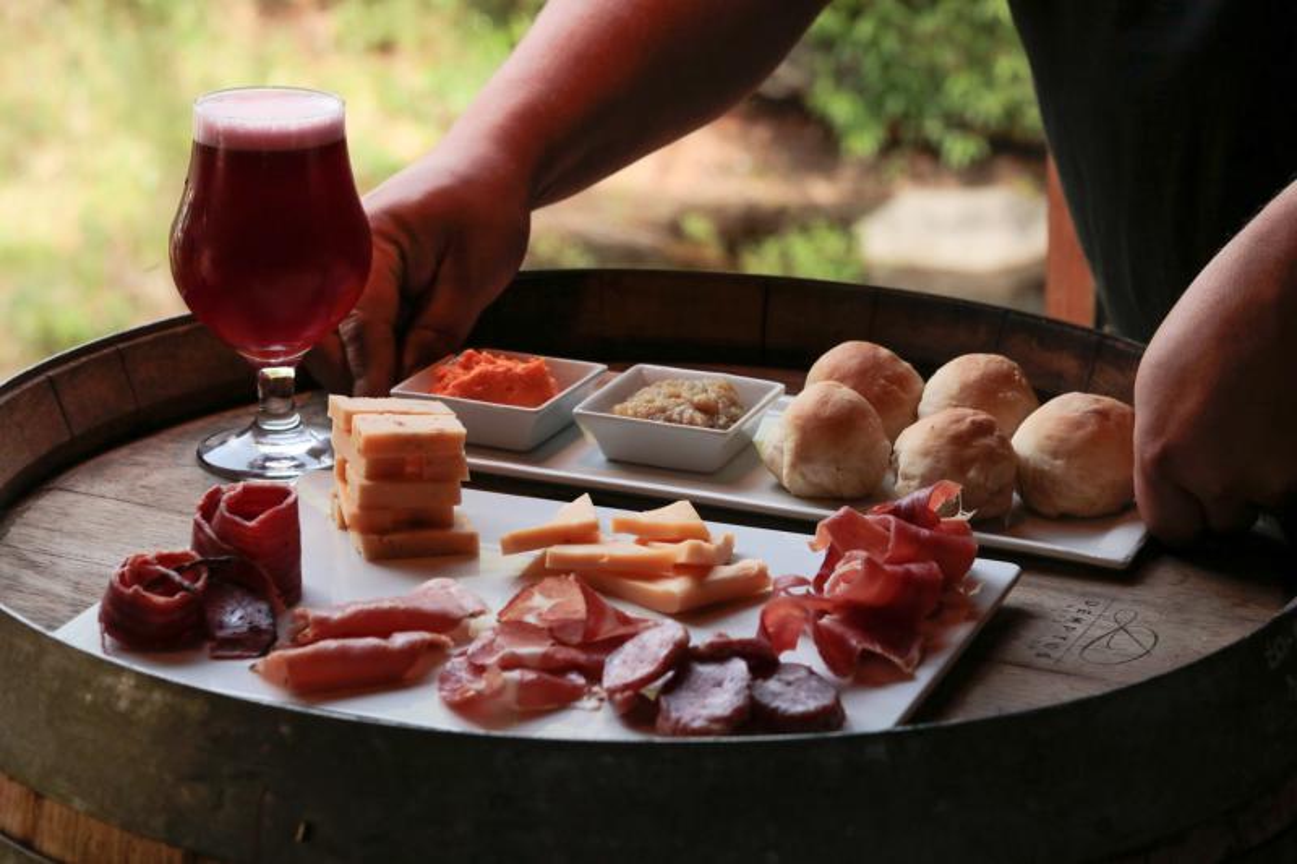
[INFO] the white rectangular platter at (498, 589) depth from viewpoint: 40.0 inches
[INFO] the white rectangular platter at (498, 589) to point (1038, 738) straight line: 11.1 inches
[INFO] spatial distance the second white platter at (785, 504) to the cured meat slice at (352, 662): 10.4 inches
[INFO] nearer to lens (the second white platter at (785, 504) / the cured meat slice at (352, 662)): the cured meat slice
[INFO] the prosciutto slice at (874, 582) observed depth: 37.6 inches
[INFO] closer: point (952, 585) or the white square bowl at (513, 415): point (952, 585)
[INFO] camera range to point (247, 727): 31.9 inches
